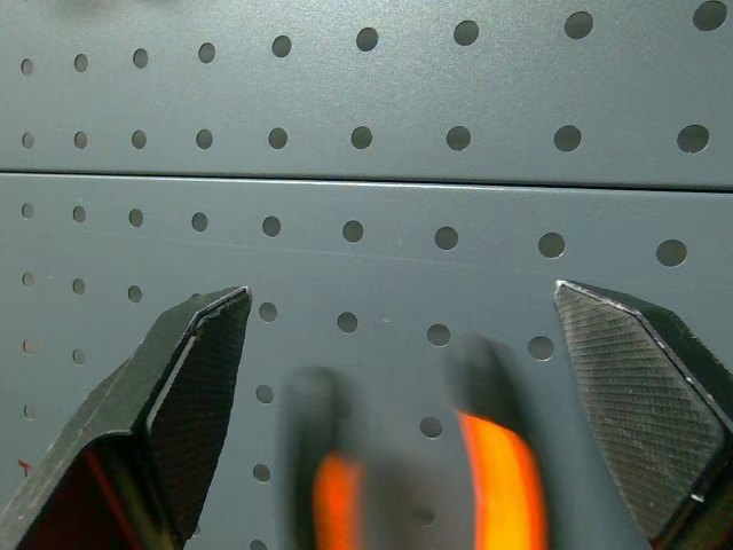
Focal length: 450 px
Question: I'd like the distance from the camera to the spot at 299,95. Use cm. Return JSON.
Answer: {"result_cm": 13.5}

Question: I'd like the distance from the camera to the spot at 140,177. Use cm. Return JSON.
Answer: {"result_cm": 15.6}

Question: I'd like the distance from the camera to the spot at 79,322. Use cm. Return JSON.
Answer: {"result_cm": 16.9}

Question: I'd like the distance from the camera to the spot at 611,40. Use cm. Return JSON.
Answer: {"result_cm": 11.0}

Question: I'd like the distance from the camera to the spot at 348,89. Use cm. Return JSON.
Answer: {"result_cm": 13.1}

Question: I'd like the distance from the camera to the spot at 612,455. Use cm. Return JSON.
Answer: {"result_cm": 8.1}

